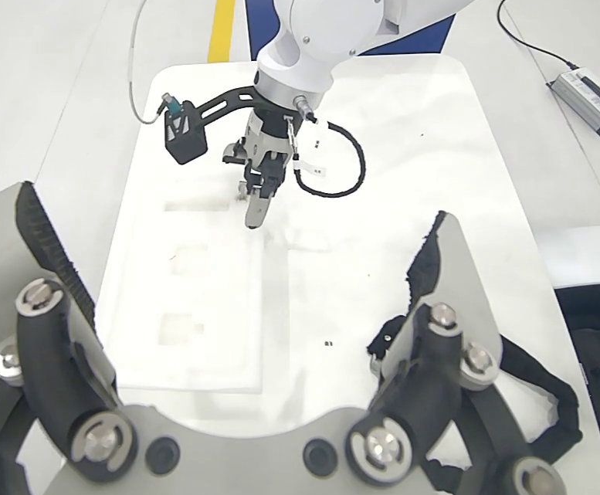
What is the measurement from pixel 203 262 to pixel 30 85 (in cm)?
164.1

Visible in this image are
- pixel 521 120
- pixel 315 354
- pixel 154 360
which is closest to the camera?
pixel 154 360

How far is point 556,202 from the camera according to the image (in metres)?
1.280

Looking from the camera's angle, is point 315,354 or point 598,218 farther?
point 598,218

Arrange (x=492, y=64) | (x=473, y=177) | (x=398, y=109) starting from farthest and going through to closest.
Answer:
(x=492, y=64)
(x=398, y=109)
(x=473, y=177)

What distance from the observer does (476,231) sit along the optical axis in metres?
0.549

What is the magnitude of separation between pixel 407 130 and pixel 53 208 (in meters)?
1.216

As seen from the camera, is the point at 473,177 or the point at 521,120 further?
the point at 521,120

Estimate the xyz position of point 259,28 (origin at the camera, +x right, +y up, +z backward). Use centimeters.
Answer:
(-7.8, 45.0, -70.3)

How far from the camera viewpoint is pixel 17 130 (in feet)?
4.387

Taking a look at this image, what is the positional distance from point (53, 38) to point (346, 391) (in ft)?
6.858

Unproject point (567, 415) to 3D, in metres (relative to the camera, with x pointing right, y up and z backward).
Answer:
(0.280, -0.175, -0.435)

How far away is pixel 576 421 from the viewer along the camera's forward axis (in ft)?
1.418

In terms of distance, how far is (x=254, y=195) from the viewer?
0.425m

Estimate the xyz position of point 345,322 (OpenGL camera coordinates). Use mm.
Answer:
(56, -92, -490)

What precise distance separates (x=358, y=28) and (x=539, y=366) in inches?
16.39

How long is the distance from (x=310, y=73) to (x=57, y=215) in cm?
123.4

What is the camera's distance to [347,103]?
0.642 meters

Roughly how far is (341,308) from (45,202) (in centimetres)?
123.3

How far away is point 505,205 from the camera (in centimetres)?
56.6

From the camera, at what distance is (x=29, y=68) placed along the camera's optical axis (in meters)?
1.488

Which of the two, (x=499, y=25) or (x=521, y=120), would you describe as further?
(x=499, y=25)

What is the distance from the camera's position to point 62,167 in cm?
127.3
